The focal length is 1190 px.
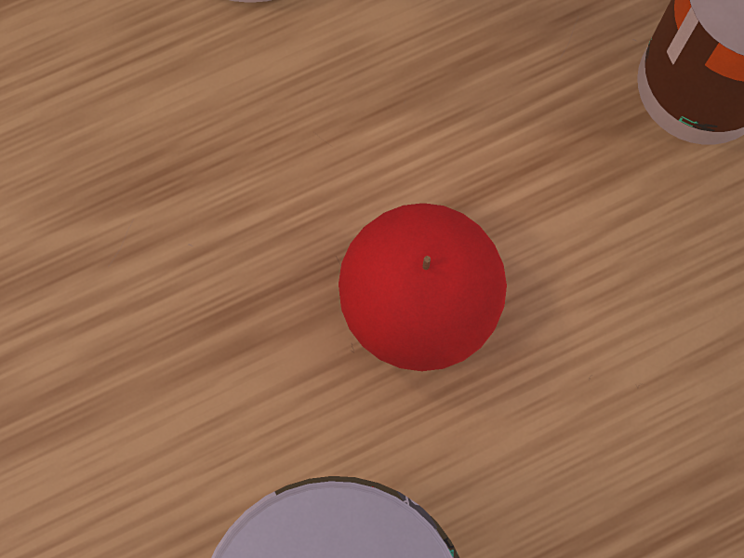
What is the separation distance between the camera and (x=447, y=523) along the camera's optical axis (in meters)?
0.476

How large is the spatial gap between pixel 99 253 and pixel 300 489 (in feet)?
0.682

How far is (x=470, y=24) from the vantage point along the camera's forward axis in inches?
20.96

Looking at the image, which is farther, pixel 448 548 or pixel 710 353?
pixel 710 353

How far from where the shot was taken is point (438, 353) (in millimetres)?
449

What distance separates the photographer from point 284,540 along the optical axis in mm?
329

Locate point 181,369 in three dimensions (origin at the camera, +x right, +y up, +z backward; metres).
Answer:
(-0.079, -0.037, -0.492)

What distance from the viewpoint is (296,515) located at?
331 millimetres

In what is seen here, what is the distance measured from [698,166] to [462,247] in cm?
13.4

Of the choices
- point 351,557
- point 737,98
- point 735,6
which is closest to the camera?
point 351,557

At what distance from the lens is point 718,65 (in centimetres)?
45.1

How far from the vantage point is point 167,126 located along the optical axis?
51.9 cm

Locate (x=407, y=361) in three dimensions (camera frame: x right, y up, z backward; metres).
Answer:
(0.014, -0.031, -0.454)

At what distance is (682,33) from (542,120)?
0.081m

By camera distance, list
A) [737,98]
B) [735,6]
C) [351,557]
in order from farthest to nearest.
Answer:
[737,98] > [735,6] > [351,557]

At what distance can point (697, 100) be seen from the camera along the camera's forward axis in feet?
1.582

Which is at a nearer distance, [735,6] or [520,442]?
[735,6]

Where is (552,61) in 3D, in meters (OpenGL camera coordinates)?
(0.080, 0.096, -0.528)

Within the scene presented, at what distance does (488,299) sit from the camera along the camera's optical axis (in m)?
0.448

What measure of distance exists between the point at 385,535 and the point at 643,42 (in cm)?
29.2

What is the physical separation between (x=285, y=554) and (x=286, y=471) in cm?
15.4

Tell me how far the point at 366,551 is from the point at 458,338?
133mm
